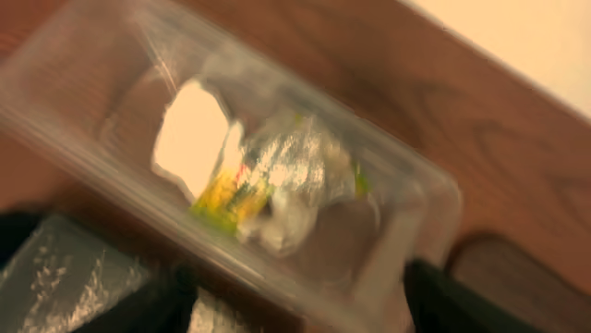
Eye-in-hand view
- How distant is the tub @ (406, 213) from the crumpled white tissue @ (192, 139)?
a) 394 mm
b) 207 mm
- b
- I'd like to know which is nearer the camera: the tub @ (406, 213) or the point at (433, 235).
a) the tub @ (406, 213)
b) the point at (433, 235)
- b
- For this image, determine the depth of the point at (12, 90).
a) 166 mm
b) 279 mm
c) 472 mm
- b
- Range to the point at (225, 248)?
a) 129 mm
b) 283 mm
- b
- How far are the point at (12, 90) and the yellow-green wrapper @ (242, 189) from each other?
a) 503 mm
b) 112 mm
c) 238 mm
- c
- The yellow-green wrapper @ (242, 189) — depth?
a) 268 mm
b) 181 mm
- a
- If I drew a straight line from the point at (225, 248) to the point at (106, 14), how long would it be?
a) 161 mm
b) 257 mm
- b
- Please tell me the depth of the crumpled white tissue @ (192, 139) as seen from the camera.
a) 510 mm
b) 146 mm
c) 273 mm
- c
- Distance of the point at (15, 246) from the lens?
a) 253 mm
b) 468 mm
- a
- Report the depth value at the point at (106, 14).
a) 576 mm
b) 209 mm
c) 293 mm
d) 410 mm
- c
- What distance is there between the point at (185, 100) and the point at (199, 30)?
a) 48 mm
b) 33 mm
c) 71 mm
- c
